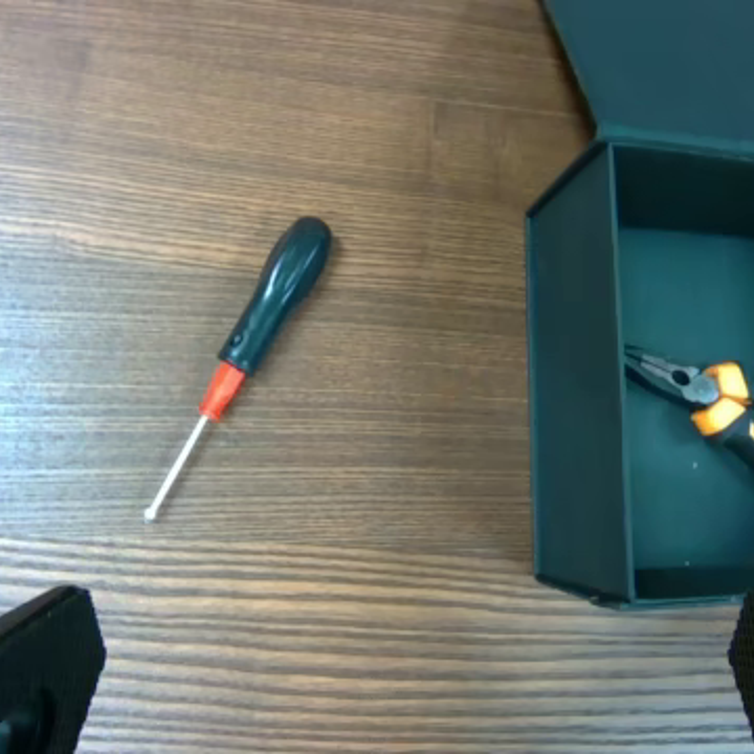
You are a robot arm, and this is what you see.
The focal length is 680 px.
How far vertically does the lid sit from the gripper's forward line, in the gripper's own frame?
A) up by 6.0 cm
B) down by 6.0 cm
A) up by 6.0 cm
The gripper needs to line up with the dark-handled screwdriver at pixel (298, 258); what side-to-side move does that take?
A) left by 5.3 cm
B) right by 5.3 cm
A) left by 5.3 cm
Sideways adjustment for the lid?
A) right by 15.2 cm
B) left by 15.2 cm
A) right by 15.2 cm
